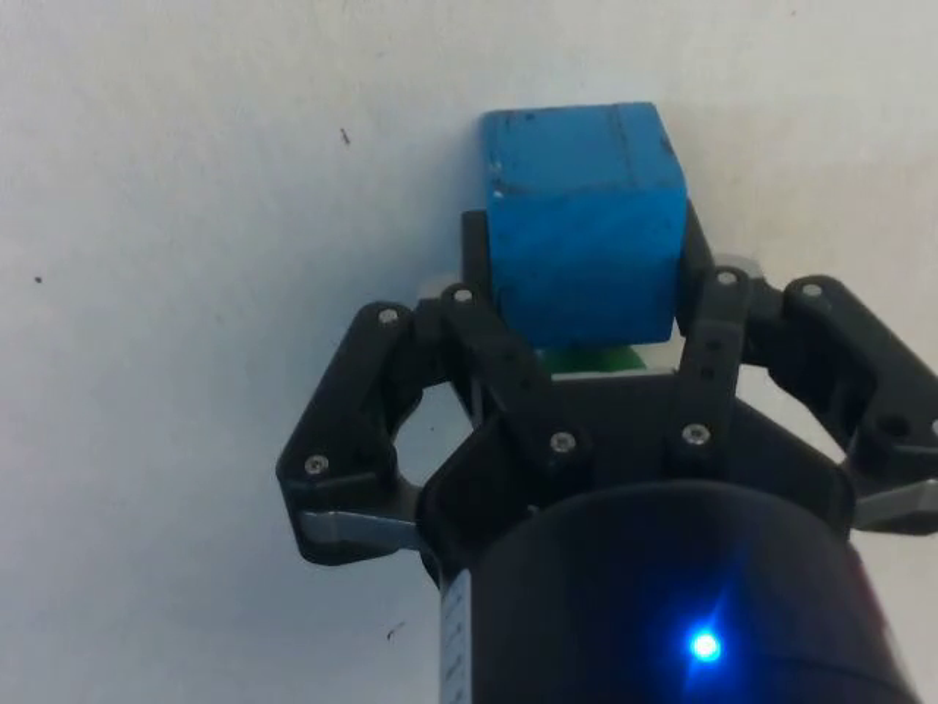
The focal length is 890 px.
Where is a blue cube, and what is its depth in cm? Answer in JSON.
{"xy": [584, 182], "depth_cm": 21.6}
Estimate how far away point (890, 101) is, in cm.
25.5
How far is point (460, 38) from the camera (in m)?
0.240
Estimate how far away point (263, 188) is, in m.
0.267
